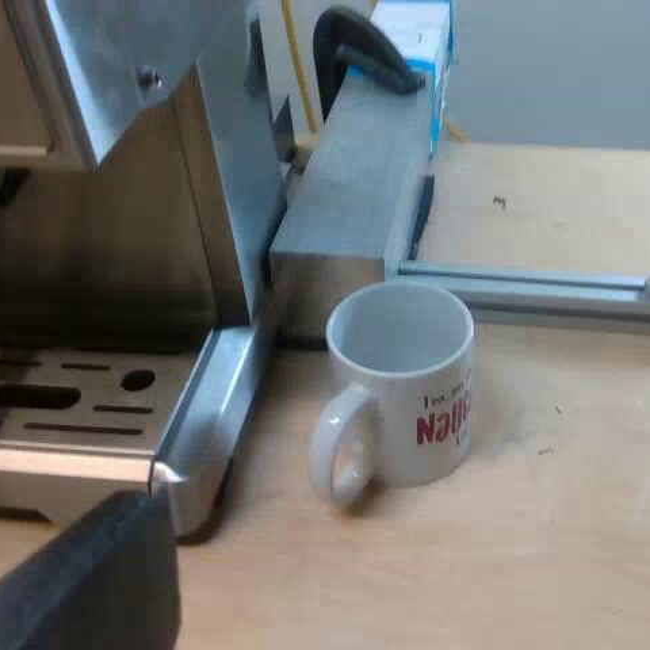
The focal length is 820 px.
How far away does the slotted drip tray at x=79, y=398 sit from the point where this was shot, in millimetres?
Approximately 468 mm
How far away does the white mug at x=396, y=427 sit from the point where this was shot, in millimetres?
Approximately 450 mm
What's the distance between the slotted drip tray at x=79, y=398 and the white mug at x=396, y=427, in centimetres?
Approximately 18.0 cm
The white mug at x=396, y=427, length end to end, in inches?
Approximately 4.6 in
